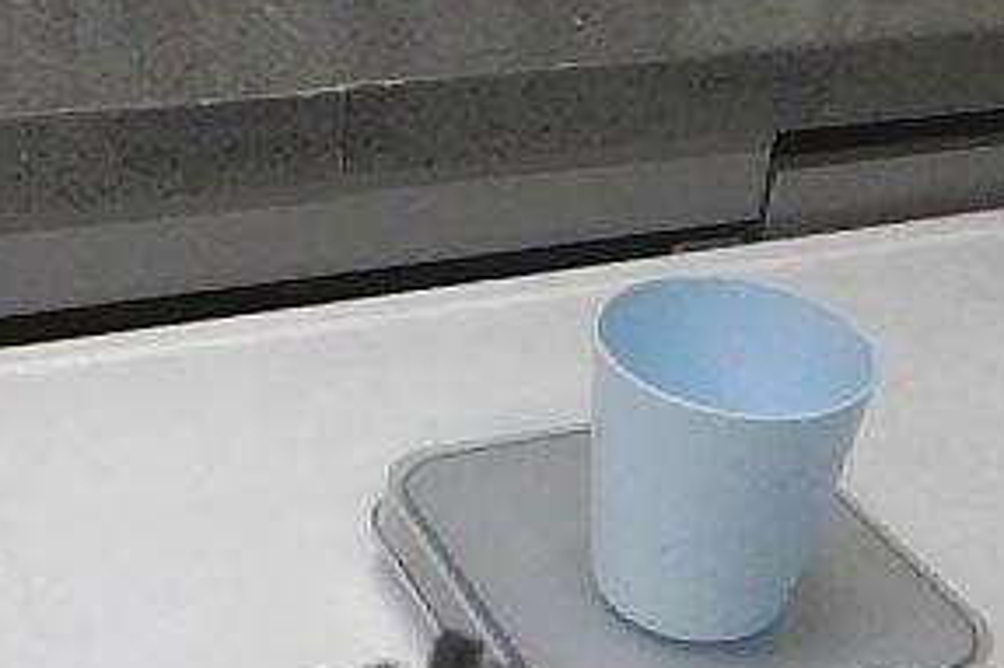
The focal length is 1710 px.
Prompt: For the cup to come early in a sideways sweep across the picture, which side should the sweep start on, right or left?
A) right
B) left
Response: A

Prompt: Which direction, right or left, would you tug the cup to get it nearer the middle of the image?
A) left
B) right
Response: A

